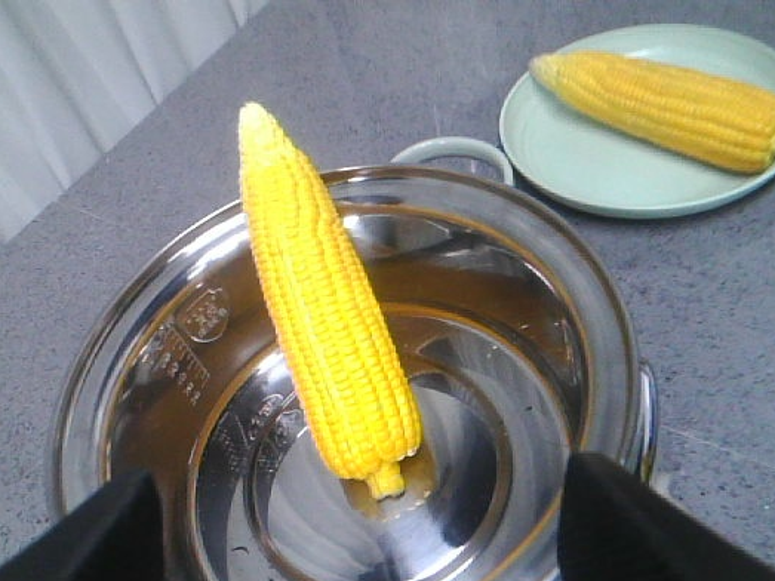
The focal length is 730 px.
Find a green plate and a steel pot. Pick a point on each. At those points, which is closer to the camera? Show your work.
Green plate: pixel (615, 171), depth ≈ 50.2 cm
Steel pot: pixel (617, 341), depth ≈ 27.2 cm
Depths: 27.2 < 50.2
Answer: steel pot
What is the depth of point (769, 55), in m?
0.51
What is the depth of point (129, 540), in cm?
10.1
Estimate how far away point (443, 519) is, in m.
0.36
